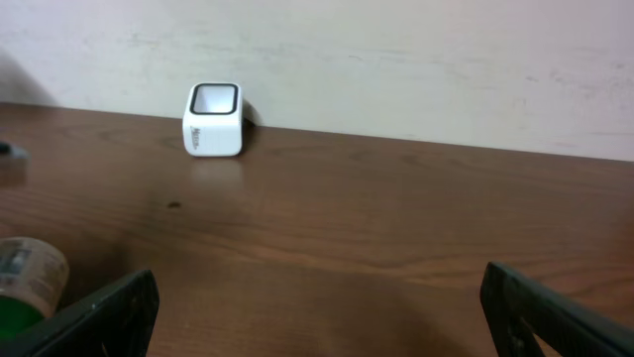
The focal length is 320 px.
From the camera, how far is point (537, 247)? 357 mm
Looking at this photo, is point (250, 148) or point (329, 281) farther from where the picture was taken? point (250, 148)
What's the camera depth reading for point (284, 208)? 398 mm
